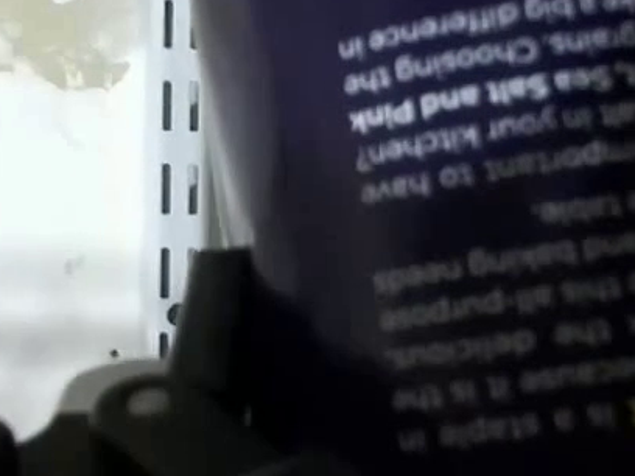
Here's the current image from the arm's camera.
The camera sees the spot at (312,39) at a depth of 12.9 cm.
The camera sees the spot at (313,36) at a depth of 12.9 cm.
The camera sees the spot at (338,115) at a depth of 12.7 cm.
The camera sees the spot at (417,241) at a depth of 12.2 cm.
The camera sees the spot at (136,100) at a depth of 44.6 cm.
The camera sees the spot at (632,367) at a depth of 11.7 cm.
